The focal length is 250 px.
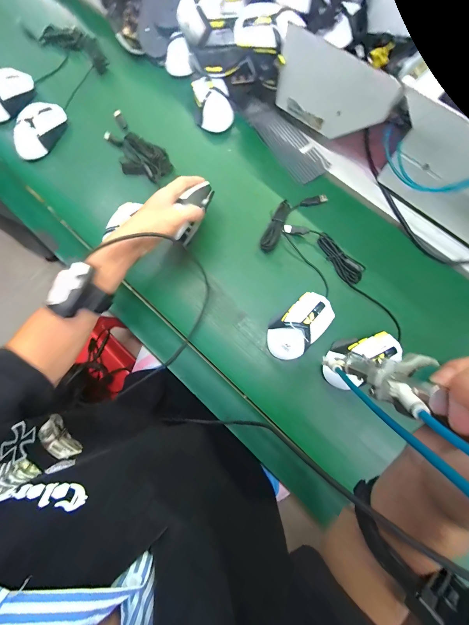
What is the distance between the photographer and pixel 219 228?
1.870ft

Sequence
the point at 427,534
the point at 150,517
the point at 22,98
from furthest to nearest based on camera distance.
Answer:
the point at 22,98
the point at 150,517
the point at 427,534

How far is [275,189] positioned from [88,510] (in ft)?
1.853

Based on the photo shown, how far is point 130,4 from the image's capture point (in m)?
0.538

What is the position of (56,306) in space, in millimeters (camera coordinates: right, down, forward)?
(-203, -7, 288)

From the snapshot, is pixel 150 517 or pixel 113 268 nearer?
pixel 150 517

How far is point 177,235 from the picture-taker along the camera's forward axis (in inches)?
14.76

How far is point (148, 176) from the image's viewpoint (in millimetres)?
485

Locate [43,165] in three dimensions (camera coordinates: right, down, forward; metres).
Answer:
(-0.395, -0.304, 0.523)

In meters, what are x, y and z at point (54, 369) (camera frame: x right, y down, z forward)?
(-0.239, 0.076, 0.335)

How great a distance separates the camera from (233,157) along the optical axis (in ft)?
1.752

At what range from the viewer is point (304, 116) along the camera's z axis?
0.474 meters

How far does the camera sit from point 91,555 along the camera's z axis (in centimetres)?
18.1

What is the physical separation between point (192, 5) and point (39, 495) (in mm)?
747

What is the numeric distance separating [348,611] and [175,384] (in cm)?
40.8

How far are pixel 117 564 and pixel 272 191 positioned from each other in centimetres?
58.1

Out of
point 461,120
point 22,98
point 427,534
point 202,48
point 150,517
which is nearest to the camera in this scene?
point 427,534

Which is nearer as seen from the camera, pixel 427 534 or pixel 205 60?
pixel 427 534

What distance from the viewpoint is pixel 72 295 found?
0.294 metres

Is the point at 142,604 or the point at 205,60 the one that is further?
the point at 205,60

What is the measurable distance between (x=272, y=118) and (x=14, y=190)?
1.869ft

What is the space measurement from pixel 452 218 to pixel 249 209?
36.4cm

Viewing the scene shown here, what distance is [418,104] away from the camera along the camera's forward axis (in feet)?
1.129
